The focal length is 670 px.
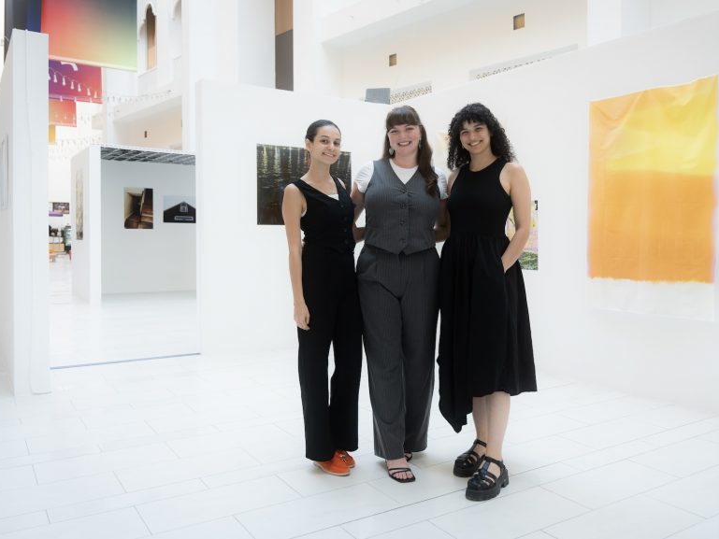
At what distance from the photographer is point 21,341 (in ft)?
17.6

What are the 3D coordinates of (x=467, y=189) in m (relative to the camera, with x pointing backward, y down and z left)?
(-3.19, -0.39, -0.52)

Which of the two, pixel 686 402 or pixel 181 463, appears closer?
pixel 181 463

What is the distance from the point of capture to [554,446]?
150 inches

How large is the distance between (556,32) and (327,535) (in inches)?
360

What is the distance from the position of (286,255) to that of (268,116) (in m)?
1.51

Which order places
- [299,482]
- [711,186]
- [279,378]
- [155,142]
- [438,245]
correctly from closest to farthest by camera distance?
1. [299,482]
2. [711,186]
3. [279,378]
4. [438,245]
5. [155,142]

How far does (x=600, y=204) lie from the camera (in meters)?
5.12

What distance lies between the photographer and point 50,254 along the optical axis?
26078 mm

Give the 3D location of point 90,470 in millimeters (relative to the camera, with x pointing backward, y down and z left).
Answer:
(-3577, 1045, 1394)

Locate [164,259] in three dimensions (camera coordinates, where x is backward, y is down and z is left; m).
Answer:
(-14.66, -0.22, 4.17)

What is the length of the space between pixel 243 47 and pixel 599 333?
13548 millimetres

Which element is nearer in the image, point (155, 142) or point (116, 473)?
point (116, 473)

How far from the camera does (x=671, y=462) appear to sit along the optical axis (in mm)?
3483

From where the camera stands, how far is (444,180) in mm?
3398

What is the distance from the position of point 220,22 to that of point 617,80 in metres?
14.1

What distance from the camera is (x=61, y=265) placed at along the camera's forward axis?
2269 centimetres

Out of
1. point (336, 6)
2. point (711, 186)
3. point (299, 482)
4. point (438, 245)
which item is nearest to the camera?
point (299, 482)

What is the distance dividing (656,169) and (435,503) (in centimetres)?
299

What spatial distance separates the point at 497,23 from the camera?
10998 millimetres

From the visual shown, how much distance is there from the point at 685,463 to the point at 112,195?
12860 mm

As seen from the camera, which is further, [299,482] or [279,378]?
[279,378]

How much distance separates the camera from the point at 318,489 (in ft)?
10.6
